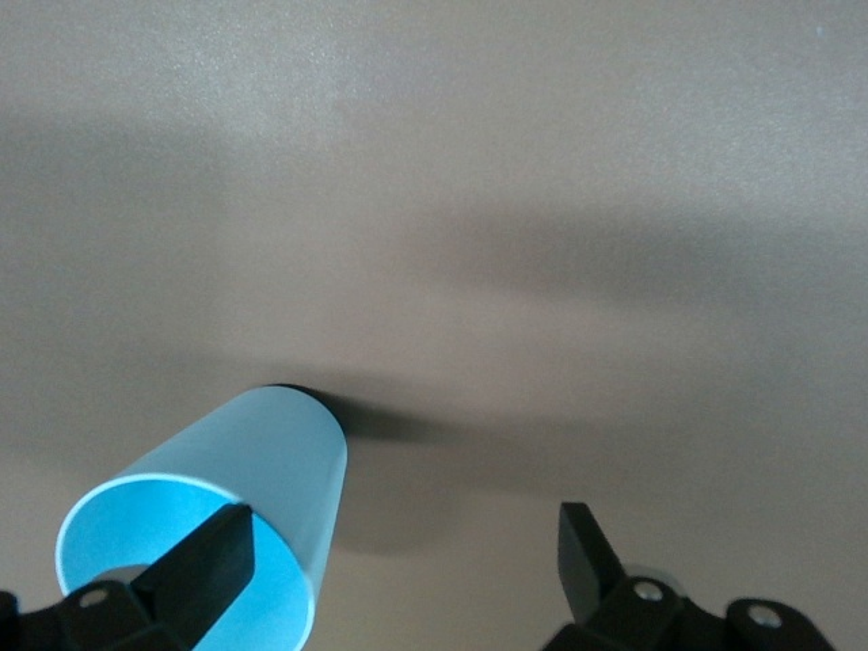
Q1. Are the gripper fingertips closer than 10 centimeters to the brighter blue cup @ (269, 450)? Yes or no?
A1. Yes.

